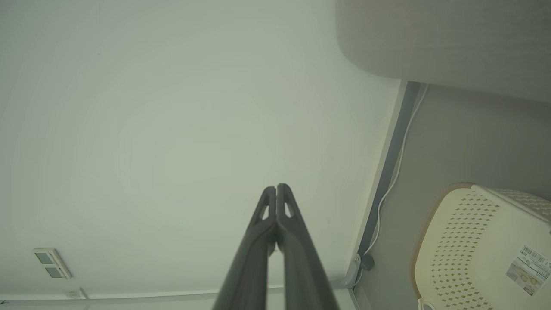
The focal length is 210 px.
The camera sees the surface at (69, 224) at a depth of 72.8 cm.
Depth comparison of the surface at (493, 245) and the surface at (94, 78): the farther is the surface at (94, 78).
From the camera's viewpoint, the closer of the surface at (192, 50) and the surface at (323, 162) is the surface at (192, 50).
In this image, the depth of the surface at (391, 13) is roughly 23.1 cm.
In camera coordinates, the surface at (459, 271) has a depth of 47.9 cm.
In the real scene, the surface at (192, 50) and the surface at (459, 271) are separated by 85.3 cm, point to point.
